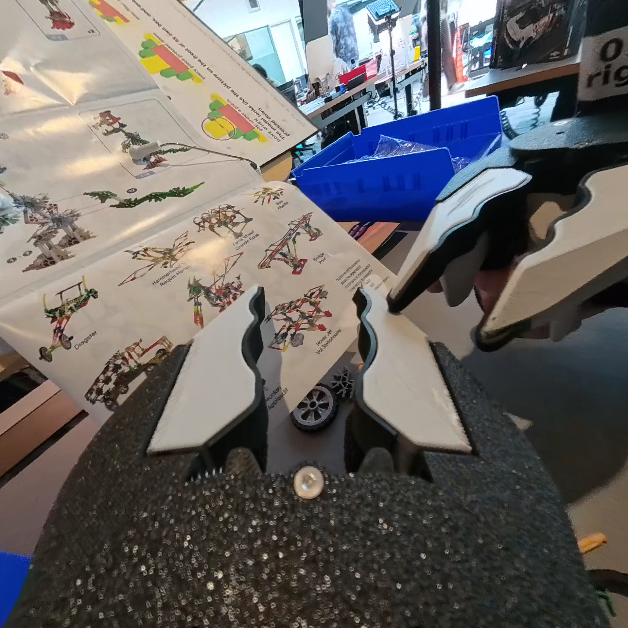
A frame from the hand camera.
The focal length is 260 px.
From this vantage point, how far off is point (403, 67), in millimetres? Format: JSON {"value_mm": 2592}
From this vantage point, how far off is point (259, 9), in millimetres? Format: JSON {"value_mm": 4987}
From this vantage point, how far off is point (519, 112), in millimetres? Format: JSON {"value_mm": 2191}
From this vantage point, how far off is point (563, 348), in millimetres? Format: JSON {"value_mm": 208}
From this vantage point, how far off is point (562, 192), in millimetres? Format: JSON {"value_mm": 130}
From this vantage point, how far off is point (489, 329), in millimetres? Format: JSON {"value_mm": 79}
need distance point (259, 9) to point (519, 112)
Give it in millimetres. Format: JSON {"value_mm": 5654}
